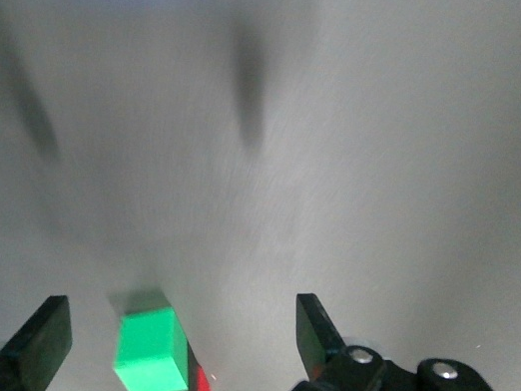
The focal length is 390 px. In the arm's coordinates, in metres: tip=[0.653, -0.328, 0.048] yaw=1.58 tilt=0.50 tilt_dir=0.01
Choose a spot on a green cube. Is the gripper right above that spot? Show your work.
Green cube: at (150, 357)
Going straight down, the gripper lands at: (188, 233)
Offset right in the picture ≈ -0.023 m
Offset up in the picture ≈ -0.057 m
Picture right, in the arm's axes = (cos(yaw), sin(yaw)) = (cos(1.58), sin(1.58)) = (-0.009, 1.000)
Picture up, in the arm's axes = (-sin(yaw), cos(yaw)) = (-1.000, -0.009)
Move = offset right · picture right + offset up · picture up = -0.023 · (-0.009, 1.000) + (-0.057) · (-1.000, -0.009) = (0.057, -0.022) m
Goal = tip + move = (0.653, -0.328) + (0.057, -0.022) = (0.710, -0.350) m
Distance to move = √(0.057² + (-0.022)²) = 0.061 m
Lined up (within 0.02 m)? 0.061 ≥ 0.02, so no
